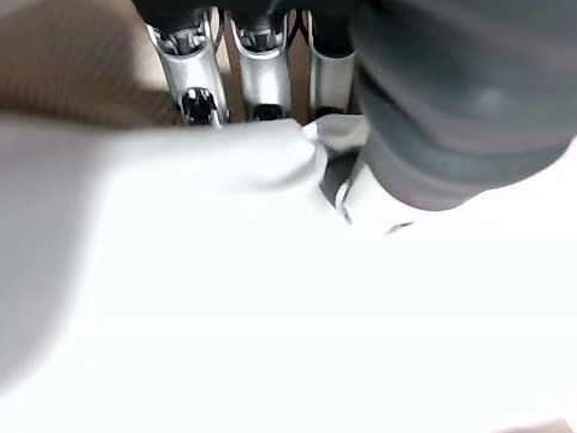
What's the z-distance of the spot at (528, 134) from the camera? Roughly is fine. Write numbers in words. Three inches
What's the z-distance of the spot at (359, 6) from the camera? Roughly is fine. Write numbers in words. Three inches
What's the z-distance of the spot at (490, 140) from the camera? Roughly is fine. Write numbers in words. Three inches
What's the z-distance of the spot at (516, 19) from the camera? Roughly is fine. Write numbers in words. Two inches
